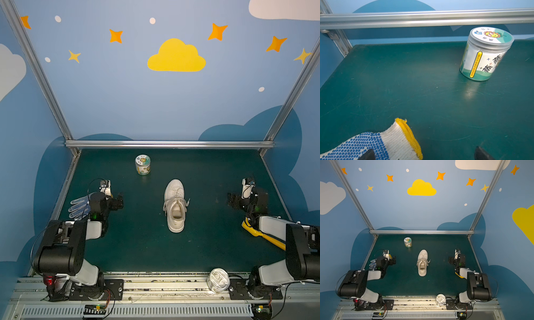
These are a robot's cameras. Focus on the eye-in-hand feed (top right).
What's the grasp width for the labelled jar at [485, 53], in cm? 7.7 cm
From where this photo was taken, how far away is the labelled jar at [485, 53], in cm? 19.5 cm
